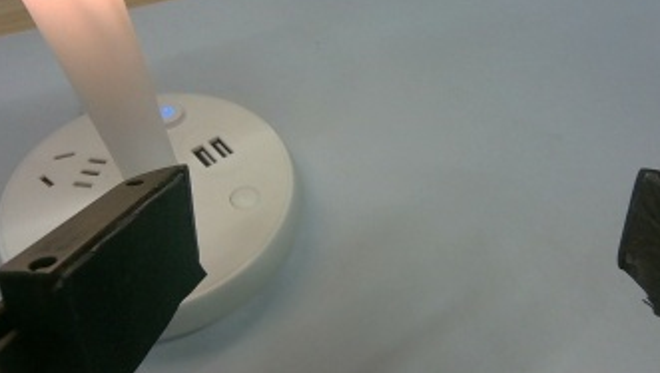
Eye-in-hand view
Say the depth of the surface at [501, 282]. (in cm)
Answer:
20.0 cm or so.
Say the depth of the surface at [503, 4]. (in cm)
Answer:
35.6 cm or so.
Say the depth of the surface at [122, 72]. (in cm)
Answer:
13.4 cm or so.
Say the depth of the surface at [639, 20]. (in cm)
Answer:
35.5 cm or so.
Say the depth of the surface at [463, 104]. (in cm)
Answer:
27.4 cm or so.
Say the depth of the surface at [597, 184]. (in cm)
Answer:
23.9 cm or so.
